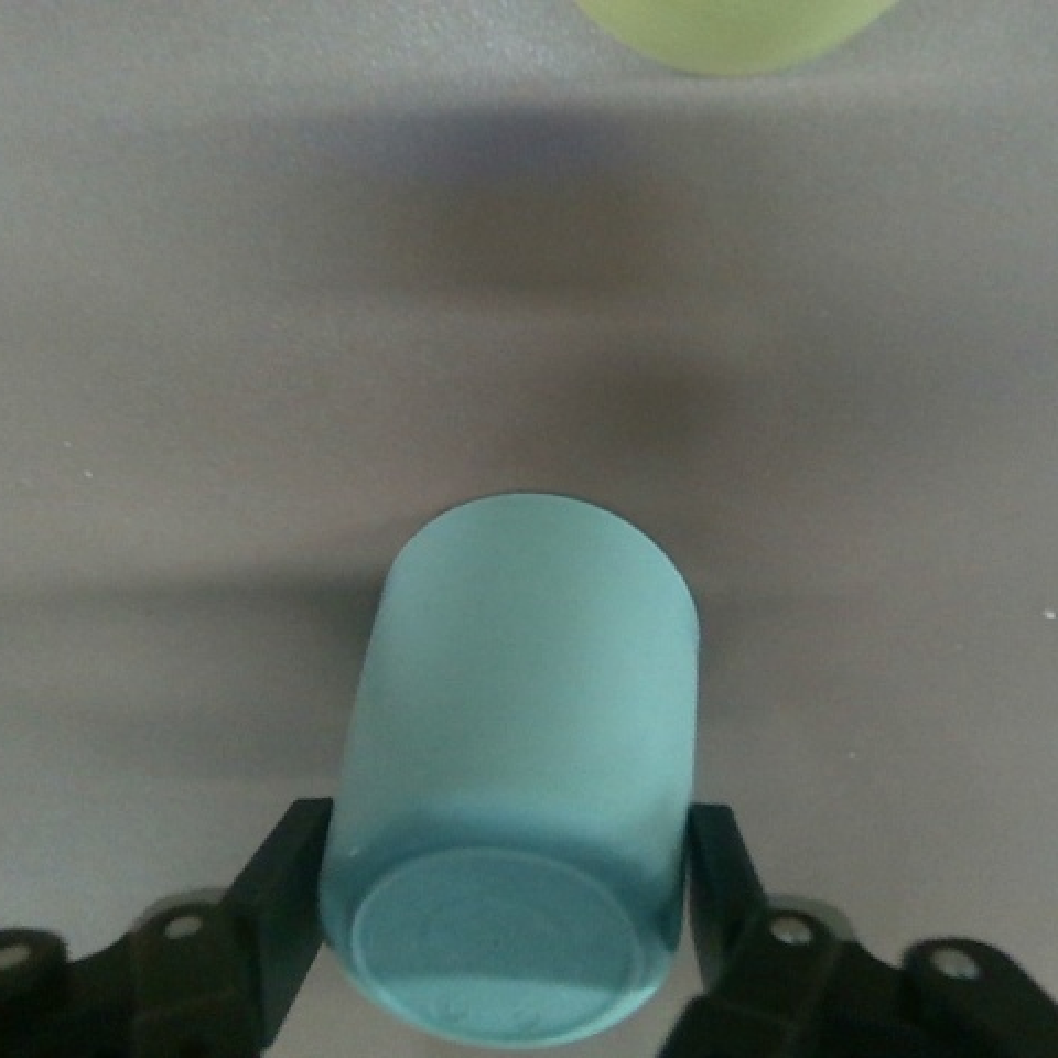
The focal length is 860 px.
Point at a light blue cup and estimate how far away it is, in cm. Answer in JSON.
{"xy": [503, 882], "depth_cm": 12.3}
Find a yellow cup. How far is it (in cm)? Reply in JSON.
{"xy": [728, 38], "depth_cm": 14.4}
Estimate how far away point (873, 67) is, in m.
0.15
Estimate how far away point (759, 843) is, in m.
0.23
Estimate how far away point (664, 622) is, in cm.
17.0
